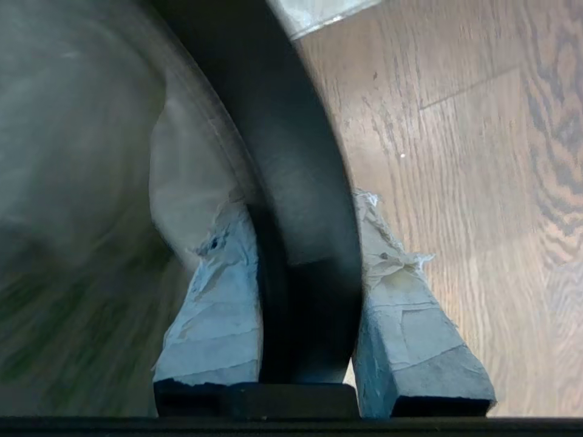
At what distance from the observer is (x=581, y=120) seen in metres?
0.51

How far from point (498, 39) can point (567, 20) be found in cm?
8.5

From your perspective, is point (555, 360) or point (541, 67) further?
point (555, 360)

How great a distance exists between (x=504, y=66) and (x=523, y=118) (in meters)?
0.07

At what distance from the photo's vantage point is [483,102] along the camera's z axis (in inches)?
18.58

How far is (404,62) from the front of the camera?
435 mm

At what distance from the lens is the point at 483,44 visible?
44.8 cm

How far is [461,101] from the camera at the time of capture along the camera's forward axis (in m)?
0.47

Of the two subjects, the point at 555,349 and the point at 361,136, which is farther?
the point at 555,349

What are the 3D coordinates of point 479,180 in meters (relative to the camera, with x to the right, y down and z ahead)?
(0.233, -0.047, 0.506)

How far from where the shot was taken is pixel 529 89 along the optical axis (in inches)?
18.89

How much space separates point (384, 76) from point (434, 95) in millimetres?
66

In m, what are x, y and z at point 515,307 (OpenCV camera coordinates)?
(0.334, 0.133, 0.609)

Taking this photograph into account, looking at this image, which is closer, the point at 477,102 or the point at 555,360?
the point at 477,102

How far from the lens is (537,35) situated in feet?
1.50

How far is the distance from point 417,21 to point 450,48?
49 mm

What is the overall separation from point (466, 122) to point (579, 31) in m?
0.16

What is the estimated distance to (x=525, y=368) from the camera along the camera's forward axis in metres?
0.67

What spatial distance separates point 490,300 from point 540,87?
0.30 meters

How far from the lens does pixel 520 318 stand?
2.034 ft

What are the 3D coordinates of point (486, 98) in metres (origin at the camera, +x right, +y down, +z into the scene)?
(0.225, -0.139, 0.471)
